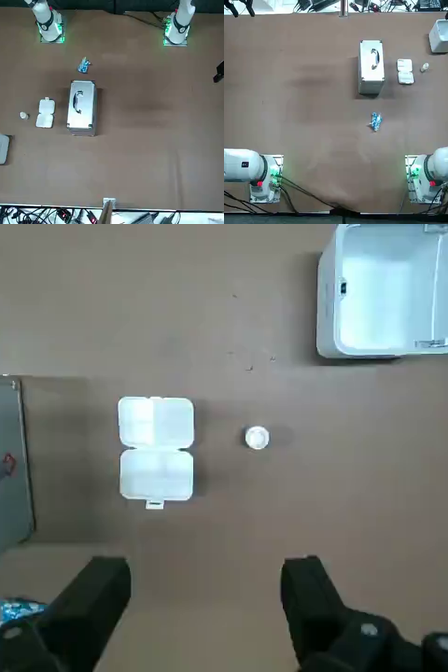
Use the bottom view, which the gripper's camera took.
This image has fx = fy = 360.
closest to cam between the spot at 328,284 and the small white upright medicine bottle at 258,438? The closer one is the spot at 328,284.
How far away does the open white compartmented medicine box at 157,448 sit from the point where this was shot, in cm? The depth is 54.3 cm.
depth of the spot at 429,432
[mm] It's 536 mm away.
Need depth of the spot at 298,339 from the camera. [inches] 20.5 in.
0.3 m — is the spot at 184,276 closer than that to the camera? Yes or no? no
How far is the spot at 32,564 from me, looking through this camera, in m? 0.600 m.
